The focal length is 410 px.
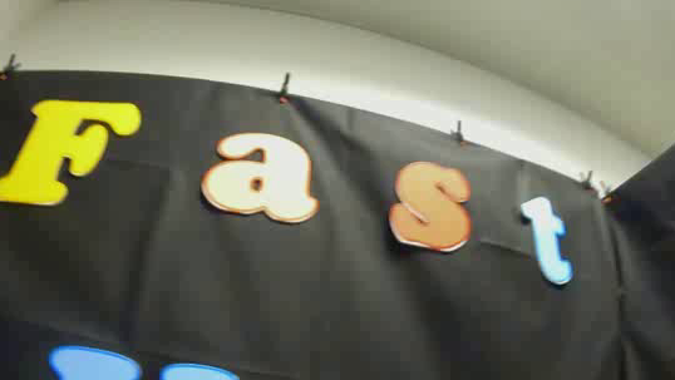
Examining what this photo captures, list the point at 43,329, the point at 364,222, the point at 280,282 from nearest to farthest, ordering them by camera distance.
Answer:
the point at 43,329
the point at 280,282
the point at 364,222

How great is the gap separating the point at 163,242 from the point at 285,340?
12.29 inches

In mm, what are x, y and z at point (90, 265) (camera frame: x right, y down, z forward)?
(-448, 137, 620)

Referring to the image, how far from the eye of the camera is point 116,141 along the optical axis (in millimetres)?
828

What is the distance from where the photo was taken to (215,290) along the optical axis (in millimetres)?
680

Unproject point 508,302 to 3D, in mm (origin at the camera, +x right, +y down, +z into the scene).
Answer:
(420, 281, 868)

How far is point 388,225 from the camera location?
36.61 inches

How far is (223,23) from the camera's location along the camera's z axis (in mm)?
2181

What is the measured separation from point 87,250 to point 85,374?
264mm

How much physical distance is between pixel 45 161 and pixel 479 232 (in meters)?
1.059

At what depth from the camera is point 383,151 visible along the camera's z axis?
1.116 m

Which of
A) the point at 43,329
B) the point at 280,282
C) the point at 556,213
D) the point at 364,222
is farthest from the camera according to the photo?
the point at 556,213

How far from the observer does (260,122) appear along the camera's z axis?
1.049 meters

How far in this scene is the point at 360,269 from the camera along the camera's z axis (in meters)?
0.823

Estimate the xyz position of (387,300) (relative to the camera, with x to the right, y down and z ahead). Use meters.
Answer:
(0.106, 0.253, 0.792)

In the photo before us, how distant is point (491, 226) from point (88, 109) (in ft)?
3.588

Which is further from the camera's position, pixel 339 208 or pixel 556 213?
pixel 556 213

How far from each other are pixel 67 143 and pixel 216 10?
73.56 inches

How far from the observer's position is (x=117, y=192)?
2.417 feet

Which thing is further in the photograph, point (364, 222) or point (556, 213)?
point (556, 213)

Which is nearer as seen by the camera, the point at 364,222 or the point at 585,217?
the point at 364,222

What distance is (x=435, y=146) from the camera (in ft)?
4.017

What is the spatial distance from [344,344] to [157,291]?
14.49 inches
